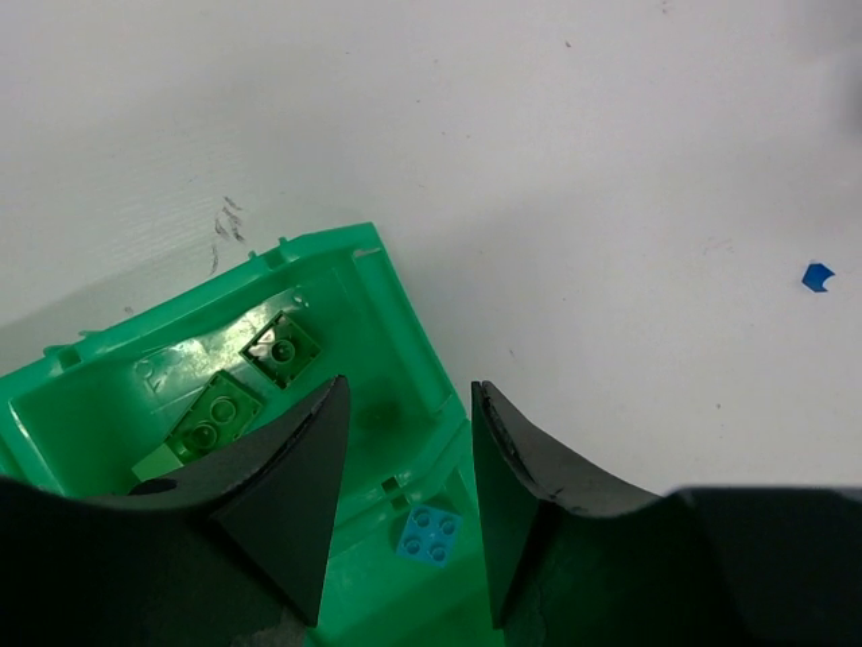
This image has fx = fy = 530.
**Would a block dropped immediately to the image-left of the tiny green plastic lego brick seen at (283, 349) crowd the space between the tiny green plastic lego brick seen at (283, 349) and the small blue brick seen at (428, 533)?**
no

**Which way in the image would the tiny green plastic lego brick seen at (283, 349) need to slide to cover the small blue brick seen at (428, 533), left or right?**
right

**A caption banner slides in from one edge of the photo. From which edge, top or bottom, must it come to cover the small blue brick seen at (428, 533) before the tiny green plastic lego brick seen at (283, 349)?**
bottom

